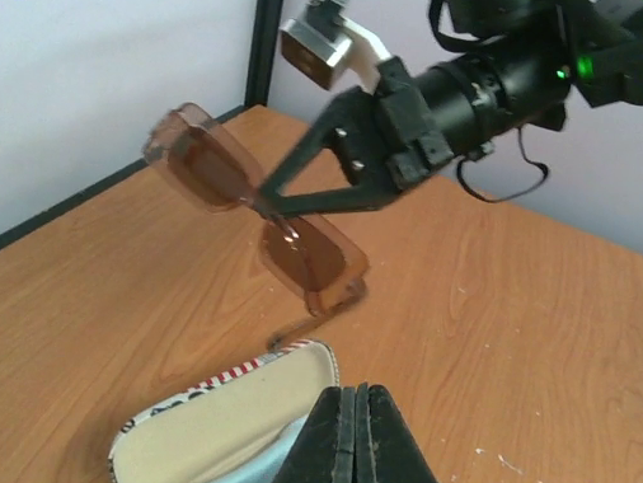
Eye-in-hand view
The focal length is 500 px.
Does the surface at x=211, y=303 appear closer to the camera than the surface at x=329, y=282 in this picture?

No.

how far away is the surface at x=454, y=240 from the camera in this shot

0.600 metres.

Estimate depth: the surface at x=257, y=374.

0.335 metres.

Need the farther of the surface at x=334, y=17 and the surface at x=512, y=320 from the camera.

The surface at x=512, y=320.

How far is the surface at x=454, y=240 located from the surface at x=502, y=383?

0.210 metres.

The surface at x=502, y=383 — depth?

0.432 metres.

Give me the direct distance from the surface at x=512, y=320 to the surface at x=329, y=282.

0.293 metres.

